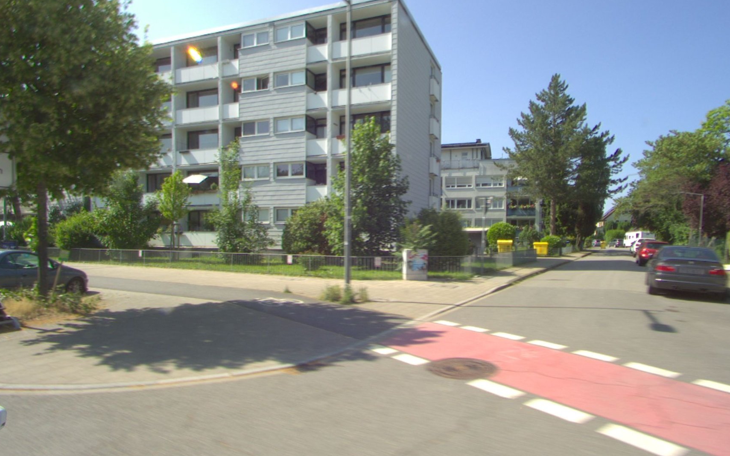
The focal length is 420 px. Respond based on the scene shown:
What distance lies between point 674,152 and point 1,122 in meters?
42.3

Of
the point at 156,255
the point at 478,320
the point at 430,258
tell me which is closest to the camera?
the point at 478,320

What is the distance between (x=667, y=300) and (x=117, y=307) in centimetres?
1293

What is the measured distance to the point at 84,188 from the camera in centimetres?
984

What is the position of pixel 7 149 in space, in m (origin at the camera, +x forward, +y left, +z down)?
(7.99, 6.58, -1.39)

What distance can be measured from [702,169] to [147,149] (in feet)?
133

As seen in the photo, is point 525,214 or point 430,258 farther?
point 525,214

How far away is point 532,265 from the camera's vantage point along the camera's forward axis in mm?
22262

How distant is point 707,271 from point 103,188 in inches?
582

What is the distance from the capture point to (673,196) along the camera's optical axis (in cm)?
3689

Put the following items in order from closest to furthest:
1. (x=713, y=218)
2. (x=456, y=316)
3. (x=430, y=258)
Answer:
(x=456, y=316)
(x=430, y=258)
(x=713, y=218)

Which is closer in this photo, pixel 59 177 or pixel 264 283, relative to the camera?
pixel 59 177

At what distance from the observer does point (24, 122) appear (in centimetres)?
780

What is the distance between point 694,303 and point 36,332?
44.8 ft

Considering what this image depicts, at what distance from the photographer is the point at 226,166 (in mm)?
23028

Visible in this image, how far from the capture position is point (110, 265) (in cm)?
2051

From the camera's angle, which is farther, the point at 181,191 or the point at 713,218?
the point at 713,218

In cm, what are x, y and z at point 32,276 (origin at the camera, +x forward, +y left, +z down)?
(1034, 804, 114)

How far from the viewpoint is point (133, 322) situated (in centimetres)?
742

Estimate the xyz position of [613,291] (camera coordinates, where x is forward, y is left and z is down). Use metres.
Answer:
(11.89, -7.22, 1.78)

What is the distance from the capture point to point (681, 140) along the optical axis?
3523 centimetres

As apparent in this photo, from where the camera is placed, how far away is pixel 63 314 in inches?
313

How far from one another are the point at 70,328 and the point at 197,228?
24.0m
